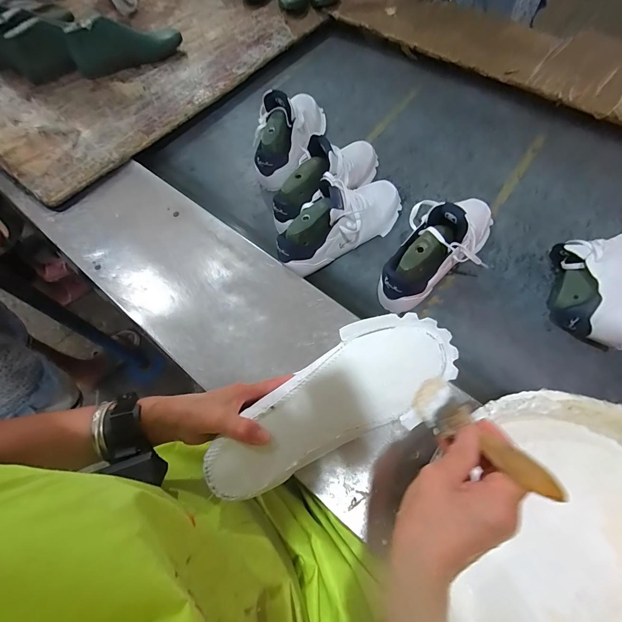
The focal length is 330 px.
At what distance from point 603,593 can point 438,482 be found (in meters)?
0.258

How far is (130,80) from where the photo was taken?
830 mm

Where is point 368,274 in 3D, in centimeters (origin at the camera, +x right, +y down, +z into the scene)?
(11.0, -6.9, 62.2)

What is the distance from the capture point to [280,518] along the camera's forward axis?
39.5 centimetres

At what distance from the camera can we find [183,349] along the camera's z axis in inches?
21.23

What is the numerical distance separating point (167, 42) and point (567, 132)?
1.010 metres

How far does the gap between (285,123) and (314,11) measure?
1.729 feet

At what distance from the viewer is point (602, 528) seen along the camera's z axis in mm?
349

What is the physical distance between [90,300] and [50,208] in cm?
77.8

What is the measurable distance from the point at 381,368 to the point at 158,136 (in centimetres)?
73.8

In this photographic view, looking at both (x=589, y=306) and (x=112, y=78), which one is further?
(x=112, y=78)

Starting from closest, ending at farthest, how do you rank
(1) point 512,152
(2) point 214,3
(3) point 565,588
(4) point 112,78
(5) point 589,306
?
(3) point 565,588
(5) point 589,306
(1) point 512,152
(4) point 112,78
(2) point 214,3

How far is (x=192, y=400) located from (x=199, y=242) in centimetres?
35.7

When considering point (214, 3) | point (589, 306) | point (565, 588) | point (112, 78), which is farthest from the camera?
point (214, 3)

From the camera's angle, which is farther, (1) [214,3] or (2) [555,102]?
(1) [214,3]

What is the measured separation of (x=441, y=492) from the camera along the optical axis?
0.233 m

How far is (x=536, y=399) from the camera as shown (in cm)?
37.3

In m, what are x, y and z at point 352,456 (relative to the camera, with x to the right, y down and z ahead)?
(0.056, 0.197, 0.444)

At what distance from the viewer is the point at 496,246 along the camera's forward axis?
61.7 cm

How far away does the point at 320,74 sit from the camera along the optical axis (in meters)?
0.867

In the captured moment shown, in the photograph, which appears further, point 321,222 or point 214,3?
point 214,3

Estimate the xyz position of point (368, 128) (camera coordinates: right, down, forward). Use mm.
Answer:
(142, -451, 809)

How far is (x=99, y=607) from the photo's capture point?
0.148 metres
